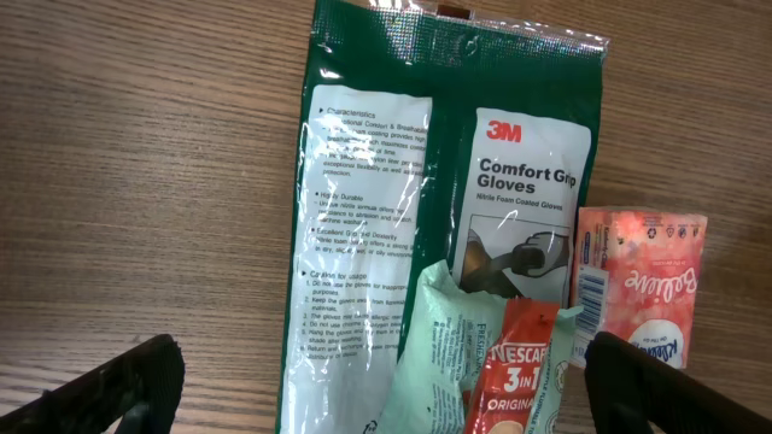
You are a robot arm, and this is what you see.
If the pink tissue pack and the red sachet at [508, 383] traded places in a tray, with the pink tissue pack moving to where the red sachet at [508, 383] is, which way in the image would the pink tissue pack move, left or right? left
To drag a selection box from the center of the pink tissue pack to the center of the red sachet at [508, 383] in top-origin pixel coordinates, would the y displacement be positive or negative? positive
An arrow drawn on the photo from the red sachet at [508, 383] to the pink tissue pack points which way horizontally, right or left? right
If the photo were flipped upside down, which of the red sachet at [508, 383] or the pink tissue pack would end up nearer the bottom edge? the pink tissue pack
